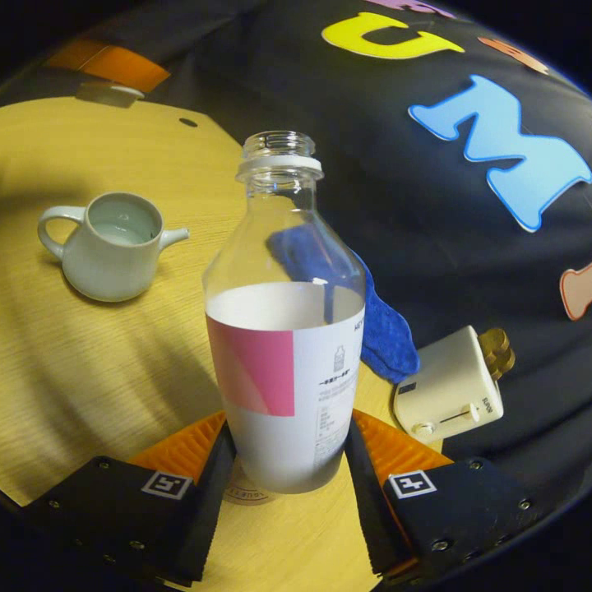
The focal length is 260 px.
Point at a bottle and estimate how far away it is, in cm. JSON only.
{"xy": [284, 272], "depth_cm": 7.2}
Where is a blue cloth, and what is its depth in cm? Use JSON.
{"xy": [387, 352], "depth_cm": 35.3}
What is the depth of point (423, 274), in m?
0.434
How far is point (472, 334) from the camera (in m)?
0.334
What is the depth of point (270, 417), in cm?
8.1
